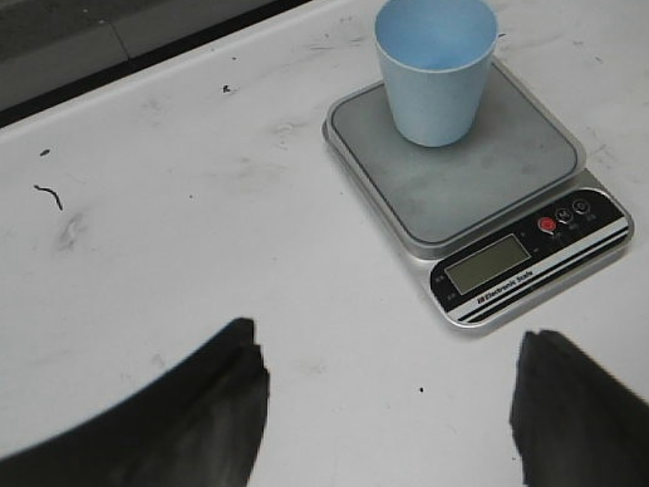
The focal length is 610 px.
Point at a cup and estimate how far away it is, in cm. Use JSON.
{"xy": [434, 32], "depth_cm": 40.3}
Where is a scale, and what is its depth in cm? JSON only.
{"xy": [498, 216], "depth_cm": 39.9}
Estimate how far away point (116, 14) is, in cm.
48.0
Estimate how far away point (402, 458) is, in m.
0.35
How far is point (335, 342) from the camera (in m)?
0.39
